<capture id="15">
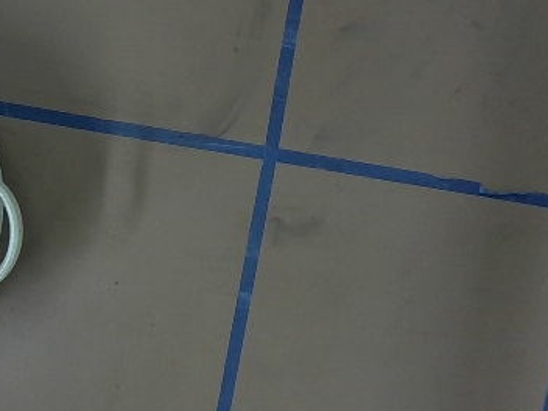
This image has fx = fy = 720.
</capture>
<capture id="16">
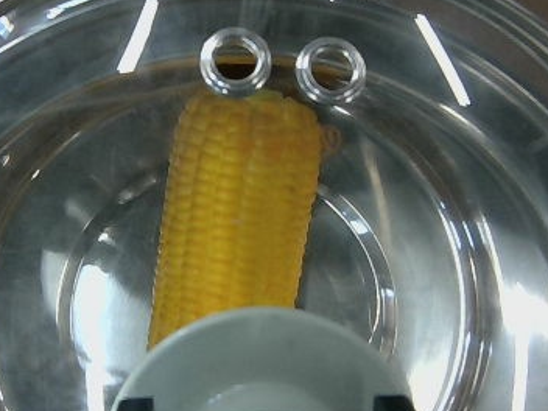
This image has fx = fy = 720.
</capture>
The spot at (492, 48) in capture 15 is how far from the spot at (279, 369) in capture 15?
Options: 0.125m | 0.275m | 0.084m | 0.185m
0.275m

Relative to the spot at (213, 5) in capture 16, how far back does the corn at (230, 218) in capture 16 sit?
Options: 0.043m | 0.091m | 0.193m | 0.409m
0.043m

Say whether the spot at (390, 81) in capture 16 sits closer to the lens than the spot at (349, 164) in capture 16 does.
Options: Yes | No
Yes

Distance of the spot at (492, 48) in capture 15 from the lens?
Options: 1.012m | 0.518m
0.518m

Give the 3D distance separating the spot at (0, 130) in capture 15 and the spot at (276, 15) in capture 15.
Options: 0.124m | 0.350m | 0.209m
0.209m

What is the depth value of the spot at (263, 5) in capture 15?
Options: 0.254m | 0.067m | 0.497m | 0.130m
0.497m

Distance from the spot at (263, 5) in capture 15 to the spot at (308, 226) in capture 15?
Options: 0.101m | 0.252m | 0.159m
0.159m

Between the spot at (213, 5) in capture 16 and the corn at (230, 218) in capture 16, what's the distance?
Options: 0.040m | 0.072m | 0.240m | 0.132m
0.072m

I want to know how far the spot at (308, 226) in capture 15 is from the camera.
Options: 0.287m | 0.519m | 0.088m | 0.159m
0.519m

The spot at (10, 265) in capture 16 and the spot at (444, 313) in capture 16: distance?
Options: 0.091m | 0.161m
0.161m

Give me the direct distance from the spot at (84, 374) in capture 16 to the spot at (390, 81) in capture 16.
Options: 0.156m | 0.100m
0.156m

